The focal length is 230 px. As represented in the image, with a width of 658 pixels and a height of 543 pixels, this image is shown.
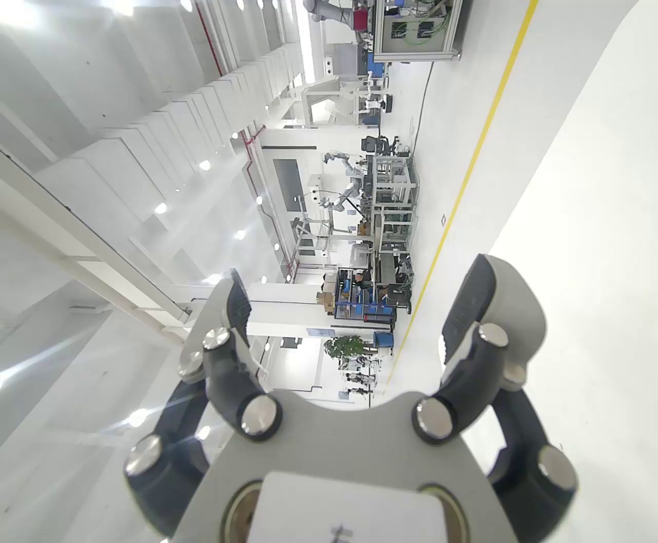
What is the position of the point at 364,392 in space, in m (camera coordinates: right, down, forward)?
(0.479, 4.122, 6.821)

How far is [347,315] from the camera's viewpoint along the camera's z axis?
17.242 ft

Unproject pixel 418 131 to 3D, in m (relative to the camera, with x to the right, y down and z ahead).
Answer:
(1.189, -2.102, 3.905)

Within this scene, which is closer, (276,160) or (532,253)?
(532,253)

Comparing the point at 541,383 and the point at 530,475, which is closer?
the point at 530,475

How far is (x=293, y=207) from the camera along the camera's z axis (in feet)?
24.75

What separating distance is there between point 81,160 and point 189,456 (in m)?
3.86

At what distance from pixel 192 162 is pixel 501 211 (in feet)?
14.93

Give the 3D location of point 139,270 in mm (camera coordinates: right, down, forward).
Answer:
(-3400, 268, 3715)

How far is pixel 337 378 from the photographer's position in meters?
7.03

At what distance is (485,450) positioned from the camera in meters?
0.55

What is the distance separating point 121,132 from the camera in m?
2.81

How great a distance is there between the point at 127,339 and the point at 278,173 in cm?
537.2

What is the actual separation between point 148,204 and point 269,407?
443.4cm

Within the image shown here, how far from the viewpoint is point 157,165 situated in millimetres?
3311

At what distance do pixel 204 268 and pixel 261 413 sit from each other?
6.41 meters

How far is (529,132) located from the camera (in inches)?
54.59

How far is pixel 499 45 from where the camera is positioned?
167.1cm

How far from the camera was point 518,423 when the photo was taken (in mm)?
78

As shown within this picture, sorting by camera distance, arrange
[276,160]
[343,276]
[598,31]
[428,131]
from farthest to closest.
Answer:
[276,160]
[343,276]
[428,131]
[598,31]

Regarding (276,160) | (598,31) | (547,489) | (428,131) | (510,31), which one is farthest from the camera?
(276,160)

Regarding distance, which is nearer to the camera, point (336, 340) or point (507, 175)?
point (507, 175)

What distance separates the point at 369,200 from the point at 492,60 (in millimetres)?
2673
